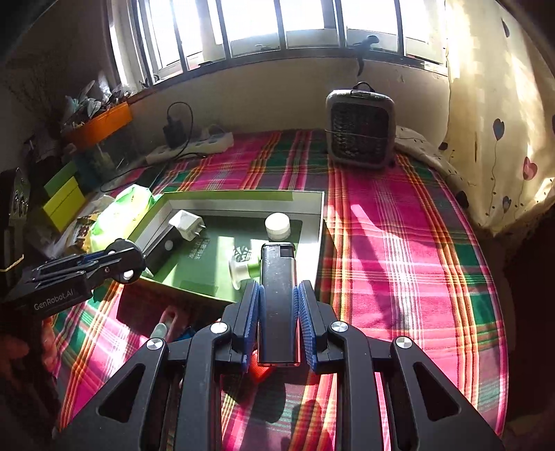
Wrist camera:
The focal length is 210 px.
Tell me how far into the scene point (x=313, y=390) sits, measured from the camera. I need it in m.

Around 0.133 metres.

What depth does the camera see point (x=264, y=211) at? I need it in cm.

28.1 centimetres from the camera.

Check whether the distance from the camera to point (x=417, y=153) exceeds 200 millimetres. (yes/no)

yes

